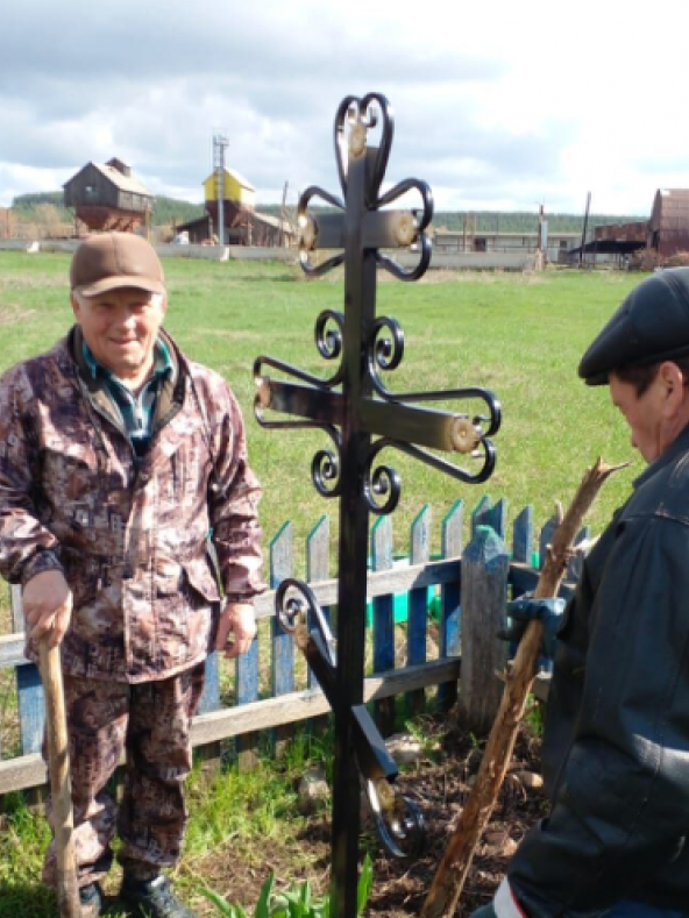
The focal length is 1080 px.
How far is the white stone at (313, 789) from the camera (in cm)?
397.3
